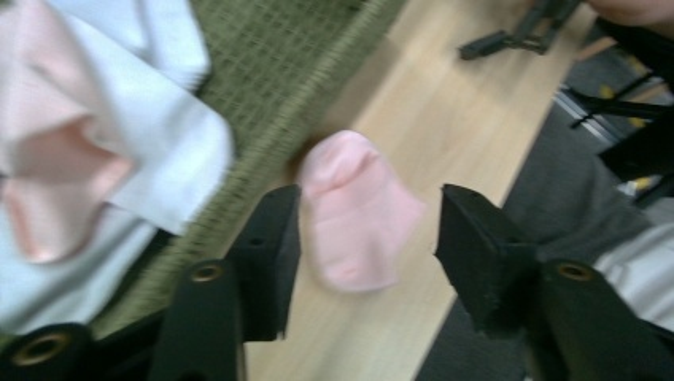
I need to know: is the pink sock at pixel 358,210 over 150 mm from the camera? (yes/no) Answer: yes
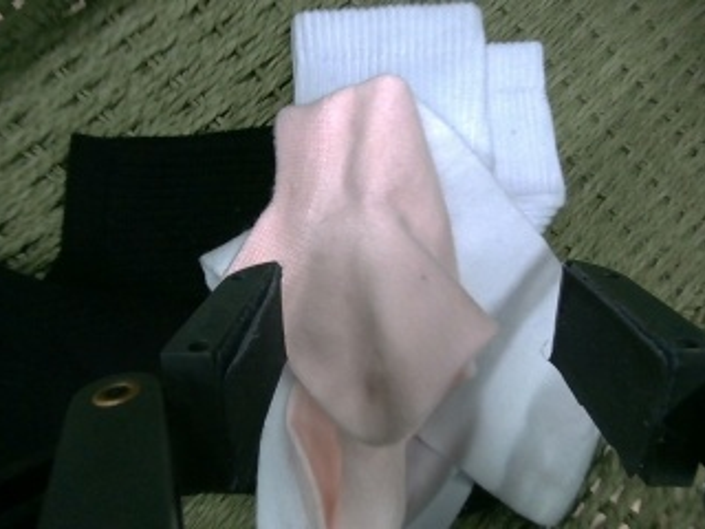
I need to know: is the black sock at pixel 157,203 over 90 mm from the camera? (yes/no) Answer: yes
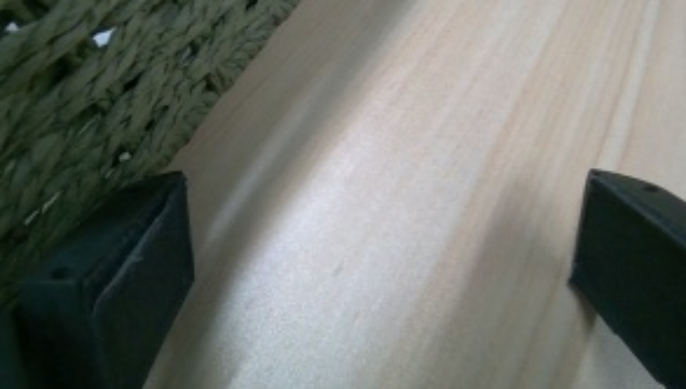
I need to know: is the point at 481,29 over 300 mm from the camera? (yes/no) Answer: no
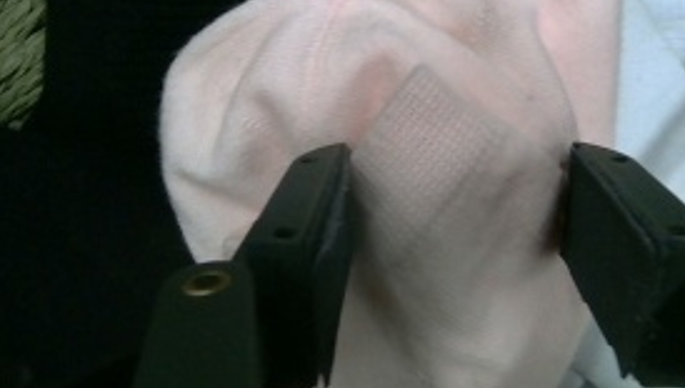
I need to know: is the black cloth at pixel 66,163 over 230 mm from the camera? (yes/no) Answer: no
